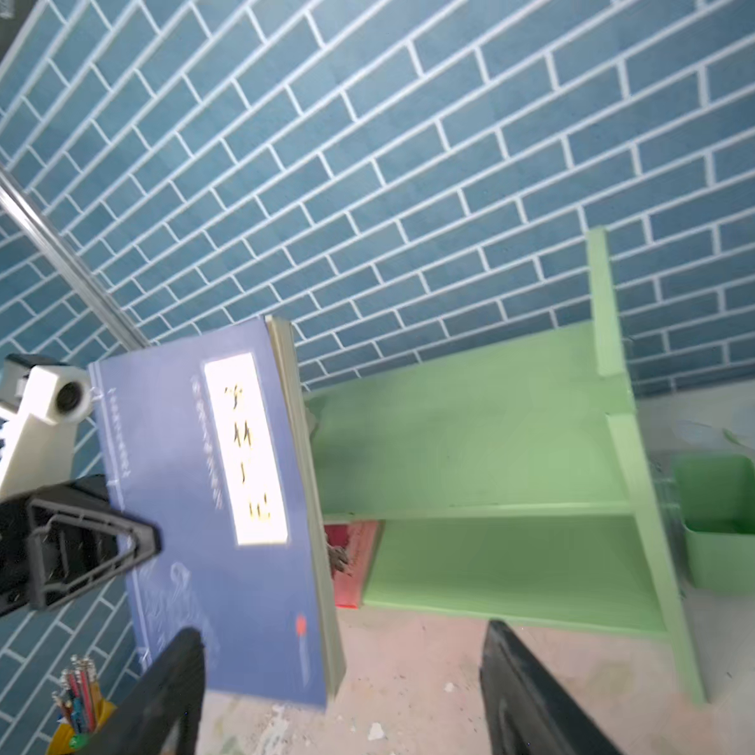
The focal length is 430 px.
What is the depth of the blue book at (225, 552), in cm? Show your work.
Actual span ≈ 17.6 cm
Edge pixels: (186, 338), (251, 695)
Span in pixels = √((251 − 186)² + (695 − 338)²) = 363 px
Depth = focal length × actual span / span in pixels = 430 × 17.6 / 363 = 20.8 cm
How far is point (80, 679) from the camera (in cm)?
59.4
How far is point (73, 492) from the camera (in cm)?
25.0
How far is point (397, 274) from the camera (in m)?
0.677
